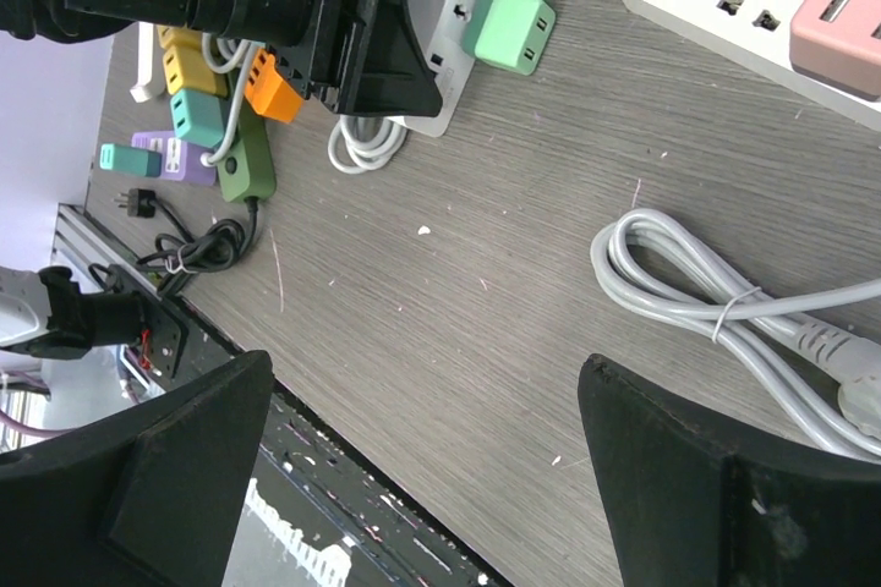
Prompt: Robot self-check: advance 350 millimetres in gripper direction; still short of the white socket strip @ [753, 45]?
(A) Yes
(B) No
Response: B

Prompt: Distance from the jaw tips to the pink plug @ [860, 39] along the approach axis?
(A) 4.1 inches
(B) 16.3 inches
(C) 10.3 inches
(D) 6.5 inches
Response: A

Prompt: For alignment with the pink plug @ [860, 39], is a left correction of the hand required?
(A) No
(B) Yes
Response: A

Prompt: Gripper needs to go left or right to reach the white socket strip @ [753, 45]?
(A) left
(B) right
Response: B

